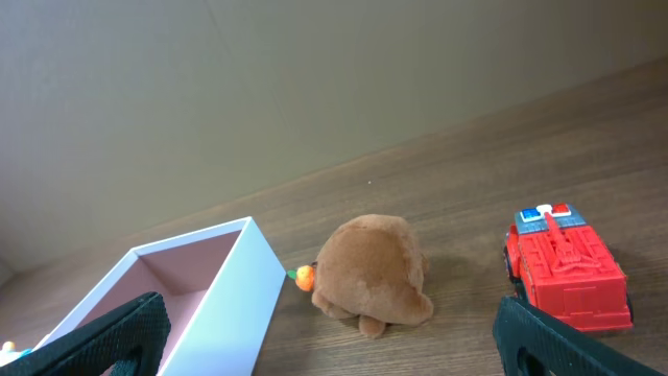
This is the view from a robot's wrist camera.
Is the red fire truck at a distance of less than 0.4 m from the tips of the gripper fingers?
Yes.
how far ahead of the gripper tips is the brown plush along its axis
About 0.142 m.
In the left-right direction, how far is the brown plush from the fingers?
Right: 0.032 m.
